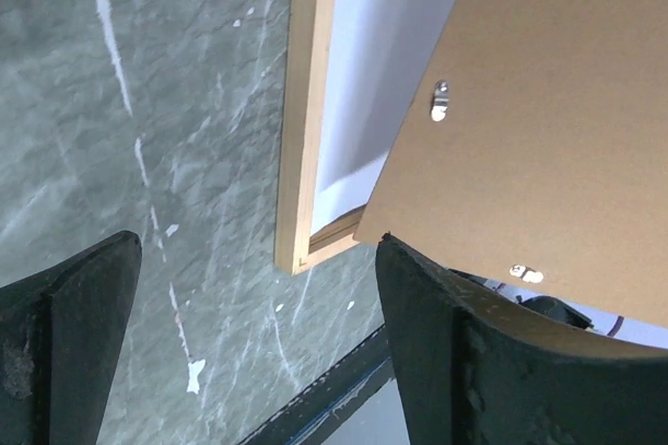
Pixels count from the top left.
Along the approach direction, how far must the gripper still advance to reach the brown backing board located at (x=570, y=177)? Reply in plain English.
The remaining forward travel before the fingers are even with the brown backing board located at (x=570, y=177) is 10.0 centimetres.
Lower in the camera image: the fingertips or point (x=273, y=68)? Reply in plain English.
In the camera image, the fingertips appear lower than point (x=273, y=68).
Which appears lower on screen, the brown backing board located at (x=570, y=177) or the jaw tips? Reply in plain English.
The jaw tips are lower in the camera image.
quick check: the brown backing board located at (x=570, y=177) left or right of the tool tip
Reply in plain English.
To bring the tool in line with the brown backing board located at (x=570, y=177), nudge it right.
